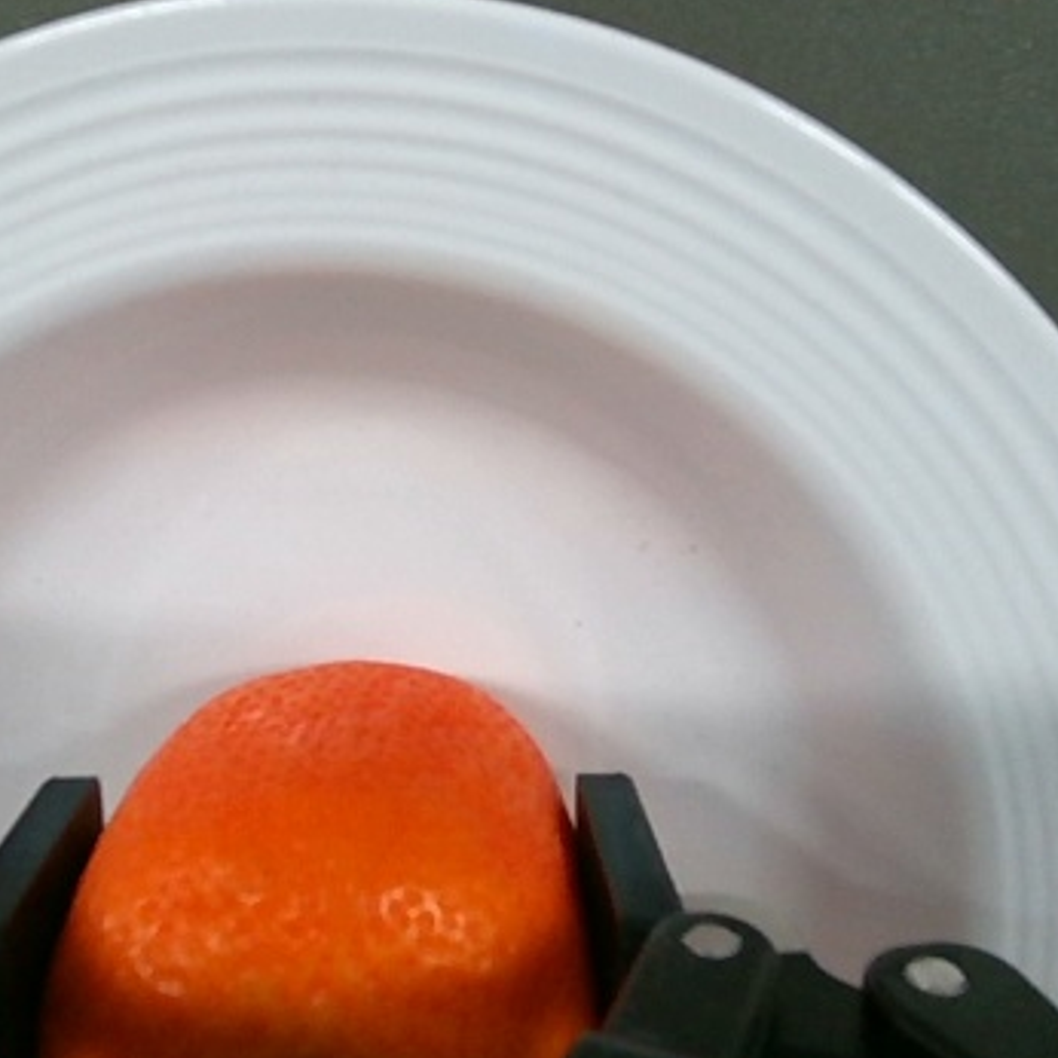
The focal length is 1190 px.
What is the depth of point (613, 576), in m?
0.159
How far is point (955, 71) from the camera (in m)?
0.159
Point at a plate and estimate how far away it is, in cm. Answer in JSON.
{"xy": [206, 340], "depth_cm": 15.1}
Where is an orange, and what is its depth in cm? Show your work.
Position in the image: (322, 955)
Endpoints: (74, 906), (576, 906)
Span in pixels = 576 − 74 = 502 px
Physical span ≈ 5.2 cm
Distance from the camera = focal length × physical span / span in pixels = 1190 × 5.2 / 502 = 12.3 cm
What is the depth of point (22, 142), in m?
0.140
